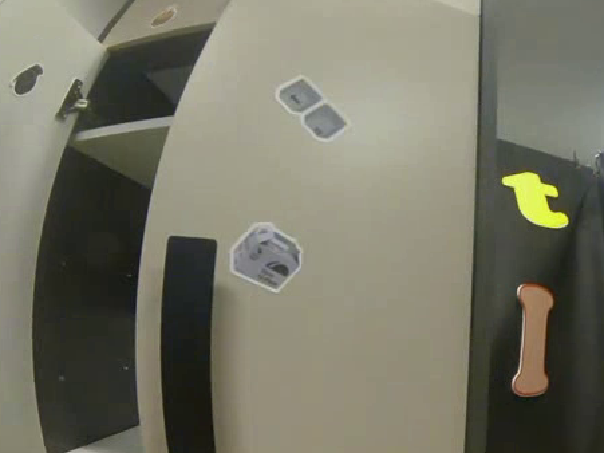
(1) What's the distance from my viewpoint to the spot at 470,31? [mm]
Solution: 393 mm
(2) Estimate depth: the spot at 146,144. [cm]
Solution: 58.4 cm
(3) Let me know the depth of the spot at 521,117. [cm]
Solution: 130.6 cm
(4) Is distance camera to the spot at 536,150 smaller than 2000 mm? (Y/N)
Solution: Y
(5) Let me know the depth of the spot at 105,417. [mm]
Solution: 565 mm
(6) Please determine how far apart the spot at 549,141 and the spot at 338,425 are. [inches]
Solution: 54.8 in
